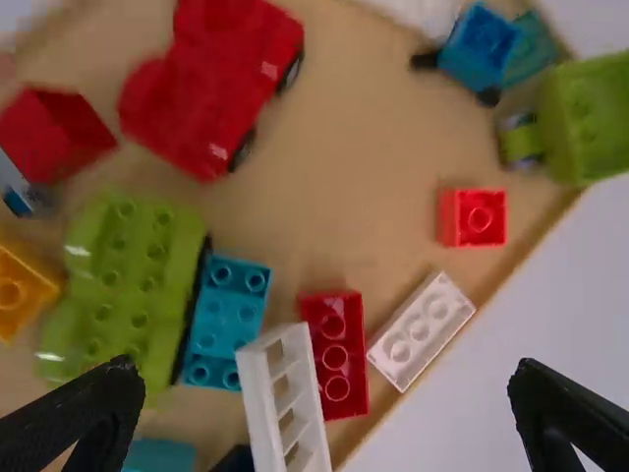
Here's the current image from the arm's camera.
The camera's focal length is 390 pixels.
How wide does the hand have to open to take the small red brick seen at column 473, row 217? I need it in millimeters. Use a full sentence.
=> The small red brick seen at column 473, row 217 is approximately 39 mm in width.
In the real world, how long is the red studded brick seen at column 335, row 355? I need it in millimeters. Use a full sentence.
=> Based on the photo, the length of the red studded brick seen at column 335, row 355 is estimated at 67 mm.
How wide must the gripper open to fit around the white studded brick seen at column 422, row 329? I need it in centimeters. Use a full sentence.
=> Side to side, the width of the white studded brick seen at column 422, row 329 is about 3.5 cm.
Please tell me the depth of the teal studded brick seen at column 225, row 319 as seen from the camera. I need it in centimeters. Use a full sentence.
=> Measured from the camera, the teal studded brick seen at column 225, row 319 is 18.9 cm away.
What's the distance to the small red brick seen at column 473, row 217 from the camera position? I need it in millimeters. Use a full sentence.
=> The distance from the camera to the small red brick seen at column 473, row 217 is 217 mm.
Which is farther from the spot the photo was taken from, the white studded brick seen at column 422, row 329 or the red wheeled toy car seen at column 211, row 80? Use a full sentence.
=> Of the white studded brick seen at column 422, row 329 and the red wheeled toy car seen at column 211, row 80, the one with the larger depth is the white studded brick.
